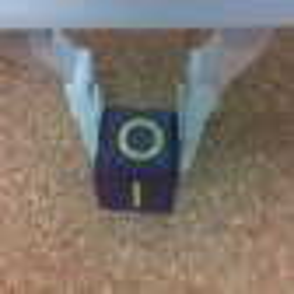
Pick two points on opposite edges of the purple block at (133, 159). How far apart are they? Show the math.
Actual size ≈ 3.4 cm
Endpoints: (99, 157), (176, 162)
Apparent size = √((176 − 99)² + (162 − 157)²) = 77 px
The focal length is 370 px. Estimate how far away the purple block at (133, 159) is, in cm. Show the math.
Distance from the camera = focal length × actual size / apparent size = 370 × 3.4 / 77 = 16.3 cm
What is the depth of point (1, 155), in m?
0.198
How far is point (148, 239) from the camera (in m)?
0.185
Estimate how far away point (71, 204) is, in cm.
19.0
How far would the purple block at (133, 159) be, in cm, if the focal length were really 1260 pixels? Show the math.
Distance from the camera = focal length × actual size / apparent size = 1260 × 3.4 / 77 = 55.6 cm
